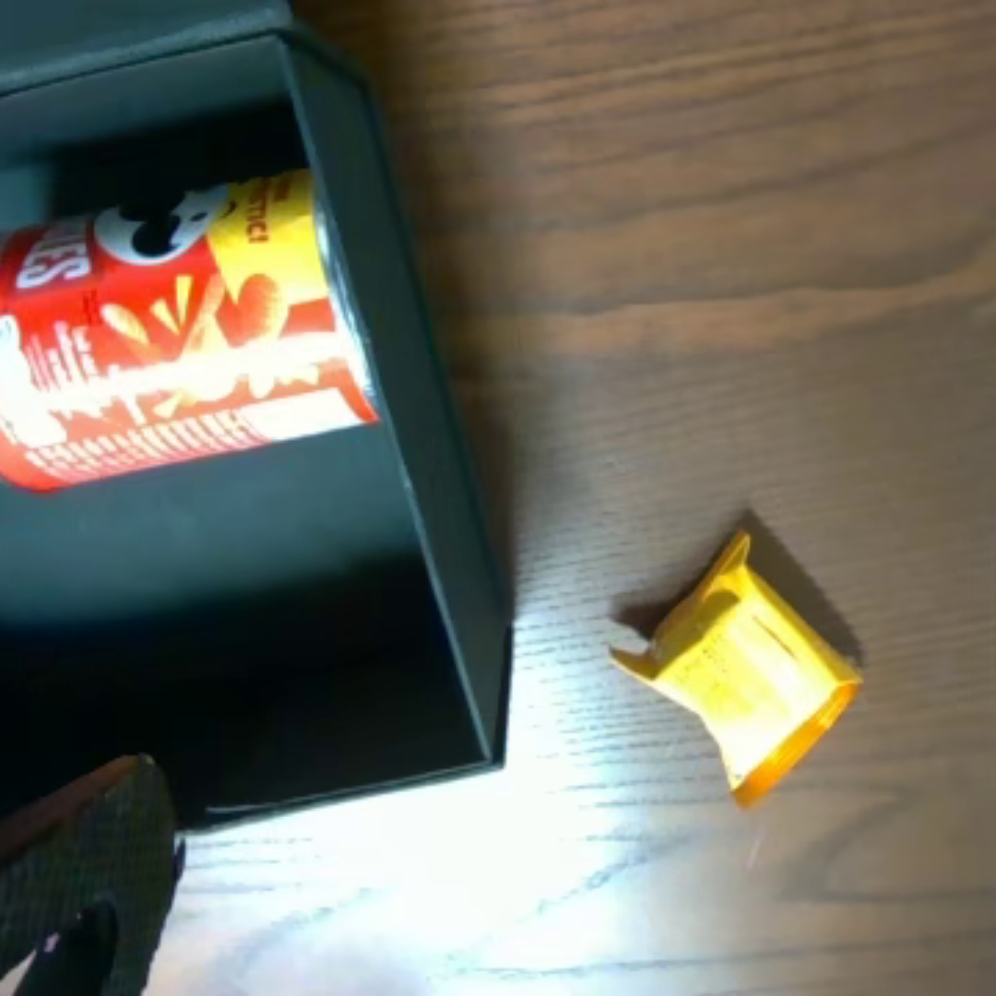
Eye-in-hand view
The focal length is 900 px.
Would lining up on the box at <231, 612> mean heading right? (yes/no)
No

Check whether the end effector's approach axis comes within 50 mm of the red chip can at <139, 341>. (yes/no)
No

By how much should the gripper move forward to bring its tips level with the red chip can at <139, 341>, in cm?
12.9 cm.

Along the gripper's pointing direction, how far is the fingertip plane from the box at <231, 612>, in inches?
About 7.3 in along the axis.

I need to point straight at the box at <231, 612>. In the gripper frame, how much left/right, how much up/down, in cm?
The gripper should go 12.4 cm left and 9.1 cm down.

